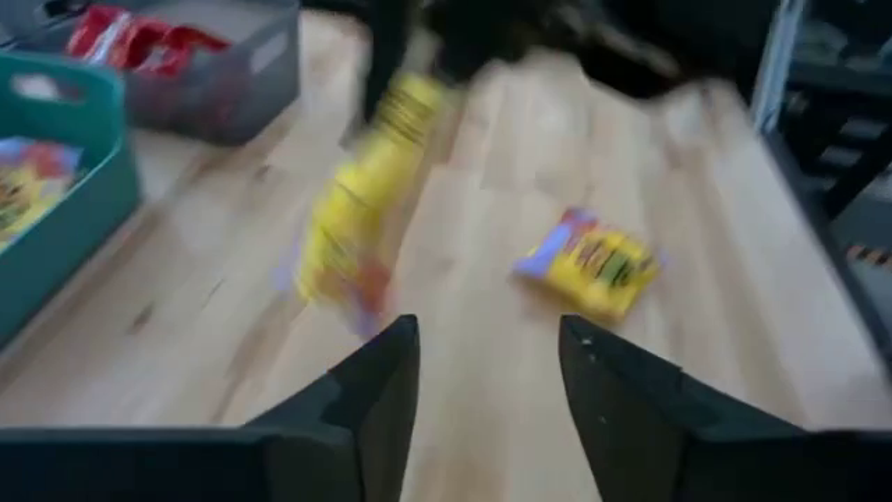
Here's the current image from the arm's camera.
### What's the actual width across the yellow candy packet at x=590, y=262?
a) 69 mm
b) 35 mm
a

